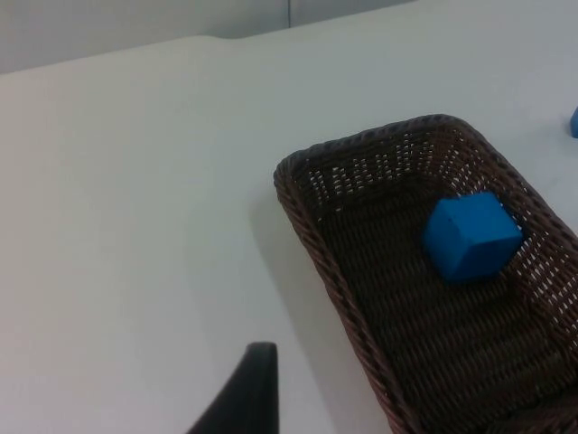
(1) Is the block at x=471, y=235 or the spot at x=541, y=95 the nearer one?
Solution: The block at x=471, y=235
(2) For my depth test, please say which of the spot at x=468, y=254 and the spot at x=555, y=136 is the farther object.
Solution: The spot at x=555, y=136
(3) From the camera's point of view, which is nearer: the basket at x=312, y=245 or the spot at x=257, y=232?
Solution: The basket at x=312, y=245
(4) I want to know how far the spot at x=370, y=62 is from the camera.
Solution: 70.4 centimetres
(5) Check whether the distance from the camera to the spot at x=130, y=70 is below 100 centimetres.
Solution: Yep
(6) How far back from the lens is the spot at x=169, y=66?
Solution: 69.6 centimetres
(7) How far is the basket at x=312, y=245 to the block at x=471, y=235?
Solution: 12.4 centimetres
